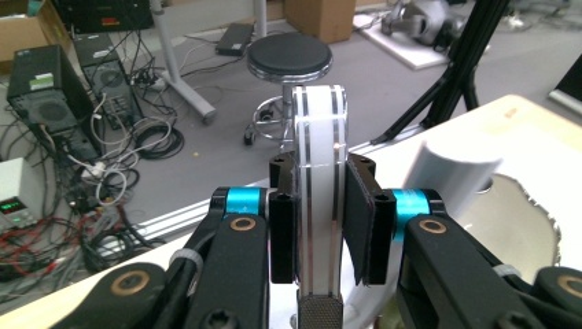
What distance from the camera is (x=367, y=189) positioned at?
0.074 metres

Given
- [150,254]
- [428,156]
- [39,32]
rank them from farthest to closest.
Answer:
[39,32], [150,254], [428,156]

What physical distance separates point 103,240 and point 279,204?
1150 millimetres

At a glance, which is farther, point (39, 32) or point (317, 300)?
point (39, 32)

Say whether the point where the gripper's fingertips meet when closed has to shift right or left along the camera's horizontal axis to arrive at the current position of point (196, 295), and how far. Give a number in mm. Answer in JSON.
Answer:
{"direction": "left", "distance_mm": 26}

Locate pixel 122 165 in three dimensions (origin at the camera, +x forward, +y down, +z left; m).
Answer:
(1.272, 0.002, 0.722)

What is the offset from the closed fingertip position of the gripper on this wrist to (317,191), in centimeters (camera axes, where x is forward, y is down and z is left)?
(-3.0, 0.0, 0.2)

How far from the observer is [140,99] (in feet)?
5.196

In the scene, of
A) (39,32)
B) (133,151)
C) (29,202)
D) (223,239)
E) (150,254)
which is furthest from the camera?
(39,32)

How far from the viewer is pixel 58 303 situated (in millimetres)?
309

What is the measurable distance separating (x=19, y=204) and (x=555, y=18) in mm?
3909

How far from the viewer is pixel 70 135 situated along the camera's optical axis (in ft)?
3.939

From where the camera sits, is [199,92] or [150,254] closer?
[150,254]

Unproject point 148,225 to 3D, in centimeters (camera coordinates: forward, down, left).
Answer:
(108.5, 22.2, 52.0)

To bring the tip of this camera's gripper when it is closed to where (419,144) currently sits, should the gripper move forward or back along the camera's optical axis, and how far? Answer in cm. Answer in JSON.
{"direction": "forward", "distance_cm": 38.8}

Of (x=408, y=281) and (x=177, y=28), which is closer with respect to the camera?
(x=408, y=281)

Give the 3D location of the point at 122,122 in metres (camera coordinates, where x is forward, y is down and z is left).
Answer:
(1.408, -0.200, 0.800)

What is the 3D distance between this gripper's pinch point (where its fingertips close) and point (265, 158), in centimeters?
122.4

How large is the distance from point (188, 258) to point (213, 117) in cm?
153.3

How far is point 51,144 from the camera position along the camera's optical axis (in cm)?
116.2

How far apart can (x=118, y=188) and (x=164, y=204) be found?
0.691 ft

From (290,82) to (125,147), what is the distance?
0.833 metres

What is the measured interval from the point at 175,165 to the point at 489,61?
7.067 ft

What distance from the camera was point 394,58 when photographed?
2.050 metres

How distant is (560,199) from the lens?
401 mm

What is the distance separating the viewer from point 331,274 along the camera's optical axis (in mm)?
90

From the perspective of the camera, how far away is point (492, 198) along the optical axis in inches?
11.78
